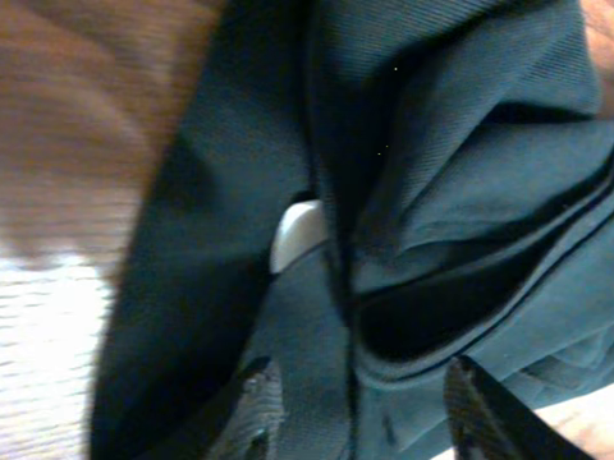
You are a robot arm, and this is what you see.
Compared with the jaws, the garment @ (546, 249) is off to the right.
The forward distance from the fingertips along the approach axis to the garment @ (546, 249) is 5.8 centimetres.
